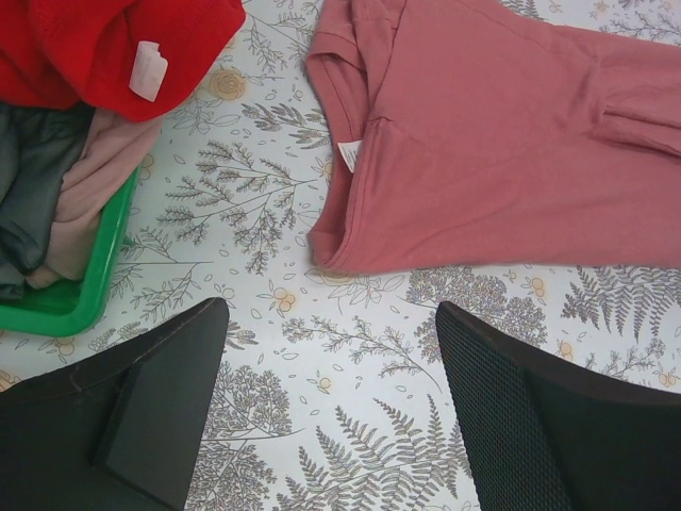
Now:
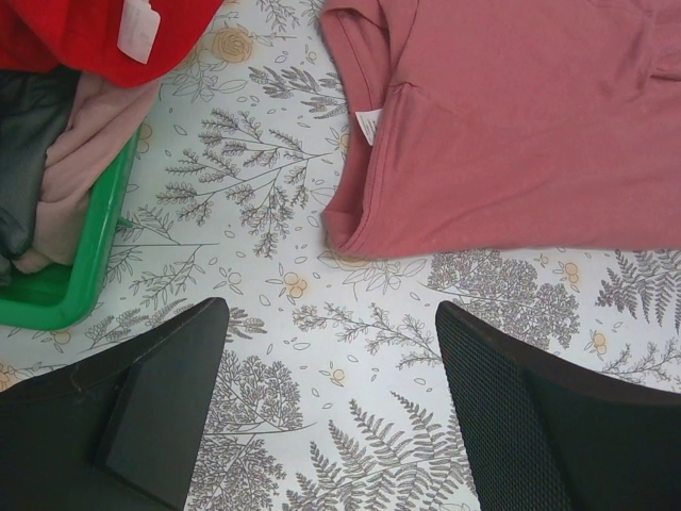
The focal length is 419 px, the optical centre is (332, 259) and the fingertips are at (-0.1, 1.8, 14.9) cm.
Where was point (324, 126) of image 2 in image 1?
[309, 155]
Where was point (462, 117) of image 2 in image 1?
[433, 148]
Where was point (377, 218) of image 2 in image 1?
[358, 237]
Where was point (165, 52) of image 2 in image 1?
[171, 92]
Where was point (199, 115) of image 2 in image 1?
[196, 146]
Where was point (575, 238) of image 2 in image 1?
[539, 255]
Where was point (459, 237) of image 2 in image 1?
[433, 255]
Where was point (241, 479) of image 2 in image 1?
[233, 483]
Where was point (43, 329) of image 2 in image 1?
[50, 338]
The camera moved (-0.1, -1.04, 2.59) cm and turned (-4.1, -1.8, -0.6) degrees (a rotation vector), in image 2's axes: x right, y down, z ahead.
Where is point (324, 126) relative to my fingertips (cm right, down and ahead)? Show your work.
In image 1: (309, 155)
Lens distortion: small
With the camera's turn undone = (309, 155) rotated by (4.1, 1.8, 0.6) degrees = (323, 123)
Disparity in y = 123 − 126 = -3 px, too small to triangulate
Estimated depth ≈ 29.7 cm
Right of the camera = (x − centre x) × depth / focal length = (324 − 332) × 29.7 / 419 = -0.6 cm
Down from the camera = (y − centre y) × depth / focal length = (126 − 259) × 29.7 / 419 = -9.4 cm
Offset = (right, down, depth) − fingertips = (-0.6, -9.4, 29.7) − (-0.1, 1.8, 14.9) = (-0.5, -11.2, 14.8) cm
Would closing now pinch that exact spot? no
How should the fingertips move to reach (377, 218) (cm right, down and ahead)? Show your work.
In image 1: (358, 237)
Lens distortion: small
With the camera's turn undone = (358, 237) rotated by (4.1, 1.8, 0.6) degrees = (372, 207)
Disparity in y = 207 − 218 = -11 px
Pixels from centre = 207 − 259 = -52 px
Depth = (focal length × move down − pixels from centre × move ahead) / disparity = (419 × (-1.04) − (-52) × 2.59) / (-11) = (-435.76 − (-134.68)) / (-11) = -301.08 / (-11) = 27.4 cm
Right of the camera = (x − centre x) × depth / focal length = (377 − 332) × 27.4 / 419 = 2.9 cm
Down from the camera = (y − centre y) × depth / focal length = (218 − 259) × 27.4 / 419 = -2.7 cm
Offset = (right, down, depth) − fingertips = (2.9, -2.7, 27.4) − (-0.1, 1.8, 14.9) = (3.0, -4.5, 12.5) cm
Would closing now pinch that exact spot? no
